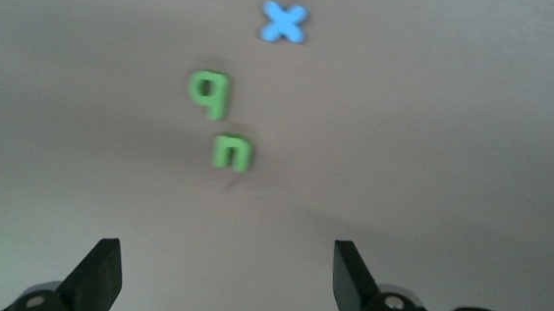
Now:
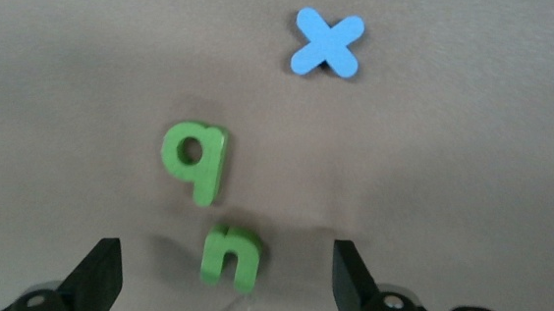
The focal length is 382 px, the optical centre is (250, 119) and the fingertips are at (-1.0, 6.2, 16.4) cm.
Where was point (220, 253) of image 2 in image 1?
[224, 147]
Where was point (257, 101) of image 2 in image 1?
[244, 56]
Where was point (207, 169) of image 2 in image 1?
[216, 98]
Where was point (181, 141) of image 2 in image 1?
[199, 82]
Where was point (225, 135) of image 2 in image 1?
[226, 78]
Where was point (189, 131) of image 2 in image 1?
[204, 76]
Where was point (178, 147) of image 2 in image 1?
[197, 85]
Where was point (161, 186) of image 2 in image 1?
[186, 107]
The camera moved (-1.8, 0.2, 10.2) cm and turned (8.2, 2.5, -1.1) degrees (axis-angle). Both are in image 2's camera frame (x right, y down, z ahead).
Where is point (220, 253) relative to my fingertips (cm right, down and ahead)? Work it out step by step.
In image 1: (224, 147)
Lens distortion: small
Without the rotation = (224, 147) rotated by (-8.2, -2.5, 1.1) degrees = (205, 202)
Parallax in y = 202 - 253 = -51 px
Pixels from centre = 202 - 119 = 83 px
Depth = (focal length * move down - pixels from centre * move ahead) / parallax = (382 * 0.2 - 83 * 10.2) / (-51) = (76.4 - 846.6) / (-51) = -770.2 / (-51) = 15.1 cm
Right of the camera = (x - centre x) * depth / focal length = (220 - 250) * 15.1 / 382 = -1.2 cm
Down from the camera = (y - centre y) * depth / focal length = (253 - 119) * 15.1 / 382 = 5.3 cm
Offset = (right, down, depth) - fingertips = (-1.2, 5.3, 15.1) - (-1.0, 6.2, 16.4) = (-0.2, -0.9, -1.3) cm
If I closed now, would that point be between the fingertips? maybe
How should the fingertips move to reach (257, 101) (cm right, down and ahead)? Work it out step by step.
In image 1: (244, 56)
Lens distortion: small
Without the rotation = (244, 56) rotated by (-8.2, -2.5, 1.1) degrees = (228, 111)
Parallax in x = 228 - 257 = -29 px
Pixels from centre = 228 - 250 = -22 px
Depth = (focal length * move right - pixels from centre * move ahead) / parallax = (382 * (-1.8) - (-22) * 10.2) / (-29) = (-687.6 - (-224.4)) / (-29) = -463.2 / (-29) = 16.0 cm
Right of the camera = (x - centre x) * depth / focal length = (257 - 250) * 16.0 / 382 = 0.3 cm
Down from the camera = (y - centre y) * depth / focal length = (101 - 119) * 16.0 / 382 = -0.8 cm
Offset = (right, down, depth) - fingertips = (0.3, -0.8, 16.0) - (-1.0, 6.2, 16.4) = (1.3, -7.0, -0.4) cm
If I closed now, would that point be between the fingertips? no
